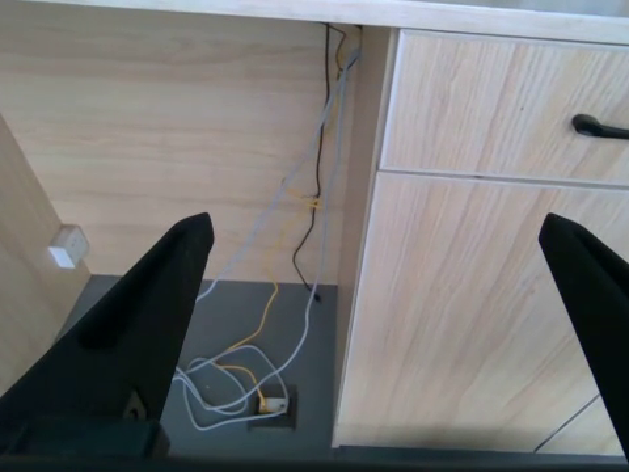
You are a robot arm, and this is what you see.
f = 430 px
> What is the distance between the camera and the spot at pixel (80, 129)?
Depth: 105.5 cm.
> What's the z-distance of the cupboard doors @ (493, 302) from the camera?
55.3 cm.
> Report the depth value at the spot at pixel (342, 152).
Looks like 102.2 cm.
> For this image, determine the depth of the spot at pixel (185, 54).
I'd say 91.1 cm.
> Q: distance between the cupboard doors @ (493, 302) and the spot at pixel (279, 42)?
It comes to 62.4 cm.
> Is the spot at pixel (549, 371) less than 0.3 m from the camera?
no
